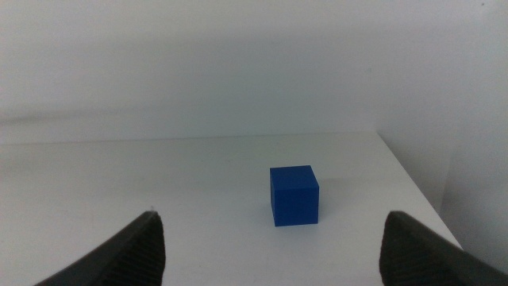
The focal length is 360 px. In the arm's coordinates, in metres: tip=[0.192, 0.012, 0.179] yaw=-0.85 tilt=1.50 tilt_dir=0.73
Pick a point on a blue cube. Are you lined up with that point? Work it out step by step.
Blue cube: at (294, 195)
Going straight down, the gripper lands: below the picture
Gap right in the picture ≈ 0.034 m
Gap up in the picture ≈ 0.240 m
Picture right, in the arm's axes = (cos(yaw), sin(yaw)) = (cos(-0.85), sin(-0.85)) = (0.660, -0.751)
Picture up, in the arm's axes = (-sin(yaw), cos(yaw)) = (0.751, 0.660)
Move = gap right × picture right + gap up × picture up = 0.034 × (0.660, -0.751) + 0.240 × (0.751, 0.660) = (0.203, 0.133) m
Goal = tip + move = (0.192, 0.012) + (0.203, 0.133) = (0.395, 0.145) m
Length of the move = √(0.203² + 0.133²) = 0.243 m
Lined up (within 0.02 m)? 0.243 ≥ 0.02, so no
